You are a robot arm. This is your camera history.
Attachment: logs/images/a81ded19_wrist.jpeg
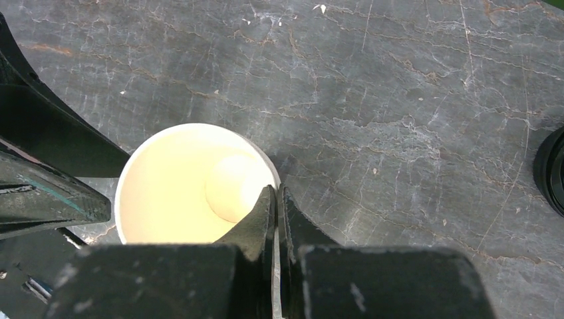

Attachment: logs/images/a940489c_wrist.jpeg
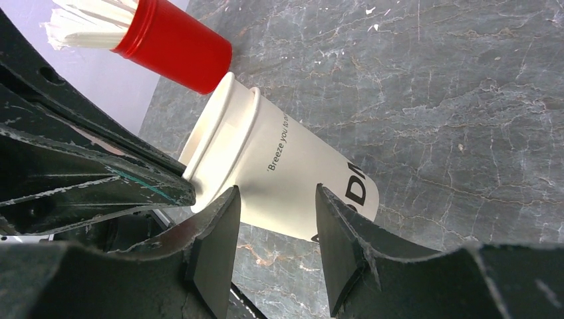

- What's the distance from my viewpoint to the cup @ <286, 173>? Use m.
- approx. 0.161 meters
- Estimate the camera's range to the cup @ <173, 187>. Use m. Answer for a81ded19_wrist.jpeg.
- approx. 0.173 meters
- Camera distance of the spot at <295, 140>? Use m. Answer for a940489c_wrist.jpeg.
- approx. 0.166 meters
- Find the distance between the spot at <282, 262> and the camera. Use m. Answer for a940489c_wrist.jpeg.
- approx. 0.309 meters
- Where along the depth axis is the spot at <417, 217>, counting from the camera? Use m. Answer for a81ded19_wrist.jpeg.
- approx. 0.250 meters
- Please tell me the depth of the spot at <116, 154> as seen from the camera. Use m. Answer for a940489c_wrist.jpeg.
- approx. 0.126 meters
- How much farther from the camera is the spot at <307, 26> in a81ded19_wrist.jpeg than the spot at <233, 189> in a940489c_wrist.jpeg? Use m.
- 0.132 meters
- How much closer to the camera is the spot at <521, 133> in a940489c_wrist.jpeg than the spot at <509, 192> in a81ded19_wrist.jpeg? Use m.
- 0.036 meters
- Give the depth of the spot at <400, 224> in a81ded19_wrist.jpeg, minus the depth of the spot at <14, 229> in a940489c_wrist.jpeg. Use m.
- 0.125 meters
